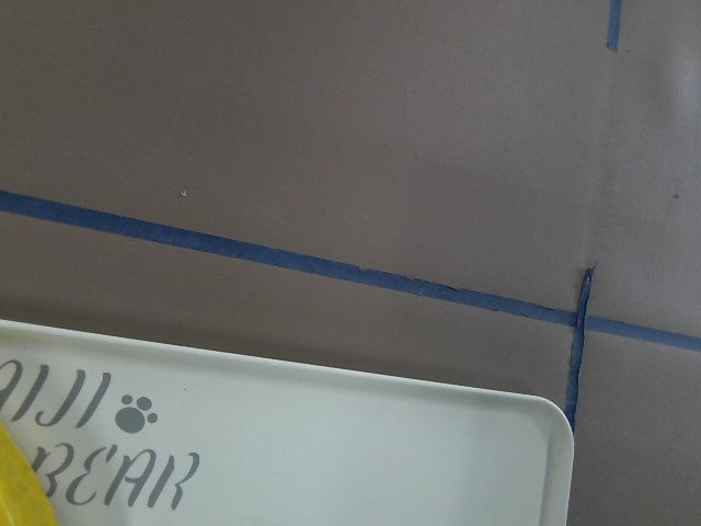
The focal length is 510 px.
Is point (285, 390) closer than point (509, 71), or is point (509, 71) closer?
point (285, 390)

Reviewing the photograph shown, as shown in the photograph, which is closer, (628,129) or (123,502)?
(123,502)

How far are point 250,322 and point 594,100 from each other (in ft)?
0.96

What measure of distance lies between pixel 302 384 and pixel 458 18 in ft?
0.84

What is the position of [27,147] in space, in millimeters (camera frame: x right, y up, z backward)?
(-162, 59, -255)

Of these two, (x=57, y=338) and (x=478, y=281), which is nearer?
(x=57, y=338)

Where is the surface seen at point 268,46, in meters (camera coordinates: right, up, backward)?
(-0.048, 0.128, -0.297)

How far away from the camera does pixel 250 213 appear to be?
11.34 inches

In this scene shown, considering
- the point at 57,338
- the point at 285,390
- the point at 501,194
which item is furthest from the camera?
the point at 501,194

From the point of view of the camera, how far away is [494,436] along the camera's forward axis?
32.7 centimetres

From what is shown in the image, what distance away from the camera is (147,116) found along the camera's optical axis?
27.4 cm

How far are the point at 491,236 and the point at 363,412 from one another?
5.56 inches

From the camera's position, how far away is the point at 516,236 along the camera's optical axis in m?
0.34

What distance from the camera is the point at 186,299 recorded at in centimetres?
27.4

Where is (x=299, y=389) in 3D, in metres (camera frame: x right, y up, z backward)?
(-0.029, -0.070, -0.289)

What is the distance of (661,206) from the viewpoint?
1.269ft

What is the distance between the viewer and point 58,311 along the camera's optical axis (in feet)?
0.83

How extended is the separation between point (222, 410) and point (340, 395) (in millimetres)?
66

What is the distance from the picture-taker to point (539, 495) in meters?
0.34

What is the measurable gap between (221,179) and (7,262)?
0.11 metres

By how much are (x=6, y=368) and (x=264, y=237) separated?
14.2 centimetres

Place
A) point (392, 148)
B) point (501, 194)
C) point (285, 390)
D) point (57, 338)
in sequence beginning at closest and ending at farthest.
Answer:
1. point (57, 338)
2. point (285, 390)
3. point (392, 148)
4. point (501, 194)

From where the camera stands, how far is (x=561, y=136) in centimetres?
36.1
